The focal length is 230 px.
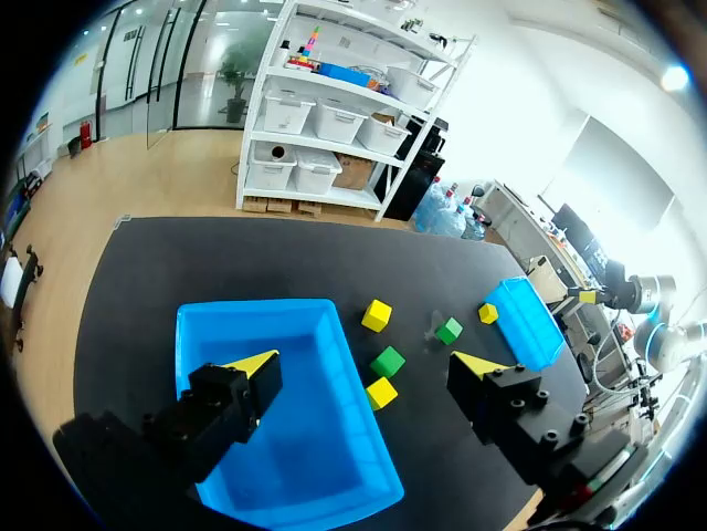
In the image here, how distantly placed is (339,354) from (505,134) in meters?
2.978

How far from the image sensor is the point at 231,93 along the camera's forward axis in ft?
5.830

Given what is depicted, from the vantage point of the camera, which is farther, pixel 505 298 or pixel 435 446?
pixel 505 298

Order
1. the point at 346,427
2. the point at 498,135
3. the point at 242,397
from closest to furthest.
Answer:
1. the point at 242,397
2. the point at 346,427
3. the point at 498,135

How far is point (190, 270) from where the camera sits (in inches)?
10.61

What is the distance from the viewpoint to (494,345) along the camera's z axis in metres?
0.413

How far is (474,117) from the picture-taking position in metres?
1.834

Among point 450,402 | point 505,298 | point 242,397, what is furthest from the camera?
point 505,298

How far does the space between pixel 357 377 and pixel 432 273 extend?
0.328 m

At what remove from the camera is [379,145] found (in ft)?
4.549

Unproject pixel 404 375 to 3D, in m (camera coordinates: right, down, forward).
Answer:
(0.058, 0.148, 0.302)

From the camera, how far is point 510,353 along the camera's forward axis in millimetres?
418

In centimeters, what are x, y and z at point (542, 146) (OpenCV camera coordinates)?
(249.9, -172.8, 217.7)

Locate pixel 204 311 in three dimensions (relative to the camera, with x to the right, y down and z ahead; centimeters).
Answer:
(-15.6, 4.0, 18.7)

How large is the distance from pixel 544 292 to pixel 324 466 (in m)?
2.060

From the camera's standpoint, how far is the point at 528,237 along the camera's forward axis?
2600 millimetres

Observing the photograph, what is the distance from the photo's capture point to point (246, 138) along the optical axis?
1.061 metres

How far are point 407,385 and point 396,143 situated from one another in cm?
151.0

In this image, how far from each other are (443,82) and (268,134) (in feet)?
4.678

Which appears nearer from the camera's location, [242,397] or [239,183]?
[242,397]

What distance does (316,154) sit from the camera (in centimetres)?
144.4

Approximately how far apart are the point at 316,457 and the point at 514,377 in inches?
9.18

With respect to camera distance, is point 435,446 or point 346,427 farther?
point 435,446
